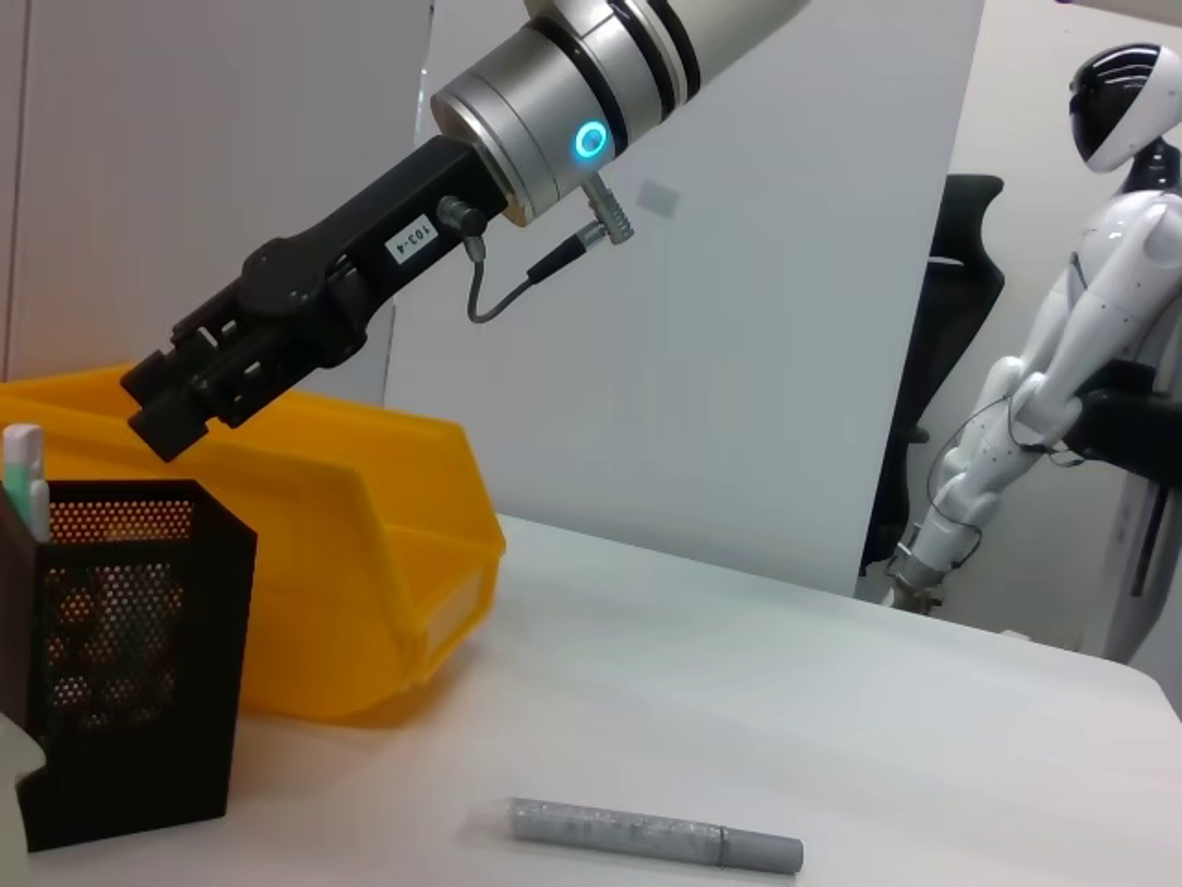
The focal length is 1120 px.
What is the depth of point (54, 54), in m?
0.519
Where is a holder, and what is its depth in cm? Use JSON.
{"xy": [120, 649], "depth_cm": 37.8}
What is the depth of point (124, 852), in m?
0.390
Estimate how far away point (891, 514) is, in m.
2.349
